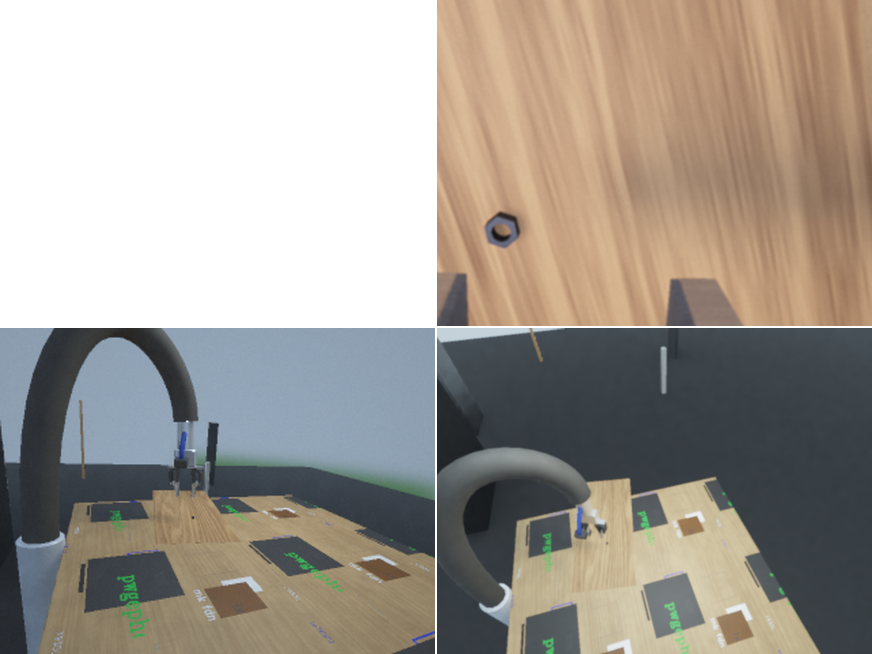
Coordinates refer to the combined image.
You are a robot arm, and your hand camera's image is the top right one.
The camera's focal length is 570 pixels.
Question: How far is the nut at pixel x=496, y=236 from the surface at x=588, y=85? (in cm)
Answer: approximately 5.6 cm

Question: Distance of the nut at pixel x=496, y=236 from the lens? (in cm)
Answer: approximately 17.5 cm

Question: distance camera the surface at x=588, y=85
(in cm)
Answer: approximately 16.7 cm

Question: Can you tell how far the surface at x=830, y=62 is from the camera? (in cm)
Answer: approximately 17.1 cm

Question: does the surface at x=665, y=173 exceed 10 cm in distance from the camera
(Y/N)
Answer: Y

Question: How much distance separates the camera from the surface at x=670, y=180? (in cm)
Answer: approximately 17.7 cm

